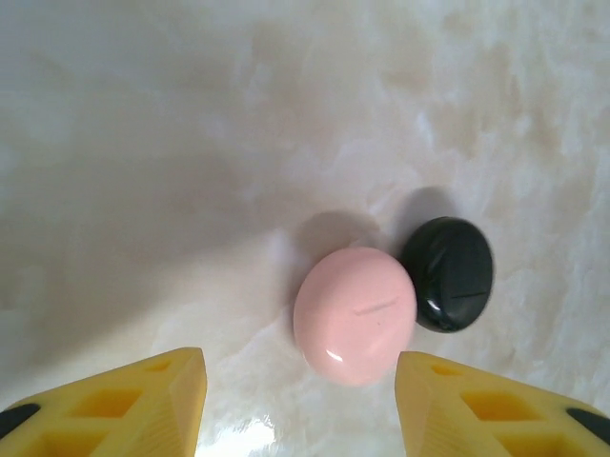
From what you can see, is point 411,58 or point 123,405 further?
point 411,58

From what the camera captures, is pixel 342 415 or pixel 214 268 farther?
pixel 342 415

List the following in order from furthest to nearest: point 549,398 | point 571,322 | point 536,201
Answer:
point 571,322 > point 536,201 > point 549,398

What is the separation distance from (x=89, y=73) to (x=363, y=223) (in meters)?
0.104

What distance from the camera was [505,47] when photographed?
0.193 meters

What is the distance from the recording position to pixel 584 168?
244 mm

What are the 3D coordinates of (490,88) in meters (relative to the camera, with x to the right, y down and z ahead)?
(0.097, -0.073, 0.188)

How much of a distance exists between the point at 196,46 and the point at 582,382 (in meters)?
0.316

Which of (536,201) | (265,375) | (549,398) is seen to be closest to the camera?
(549,398)

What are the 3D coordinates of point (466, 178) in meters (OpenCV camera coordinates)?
(0.082, -0.026, 0.182)

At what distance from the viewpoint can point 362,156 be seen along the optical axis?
148 millimetres

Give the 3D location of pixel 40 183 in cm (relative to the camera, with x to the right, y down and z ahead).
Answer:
(-6.6, -1.2, 9.5)

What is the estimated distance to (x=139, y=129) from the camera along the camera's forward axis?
0.106 m

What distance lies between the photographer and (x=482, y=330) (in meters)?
0.195

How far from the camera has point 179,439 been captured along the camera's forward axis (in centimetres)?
7.5

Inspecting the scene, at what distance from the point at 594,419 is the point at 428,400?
25 millimetres

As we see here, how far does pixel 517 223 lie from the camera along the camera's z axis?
20.7cm

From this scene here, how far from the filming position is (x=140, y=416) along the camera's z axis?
0.060m

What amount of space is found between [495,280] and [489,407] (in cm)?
14.7

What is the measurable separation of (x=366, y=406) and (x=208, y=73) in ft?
0.460

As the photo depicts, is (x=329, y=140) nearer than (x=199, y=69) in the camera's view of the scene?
No

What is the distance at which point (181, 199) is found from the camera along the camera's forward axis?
113 mm

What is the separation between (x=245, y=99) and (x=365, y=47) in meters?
0.058
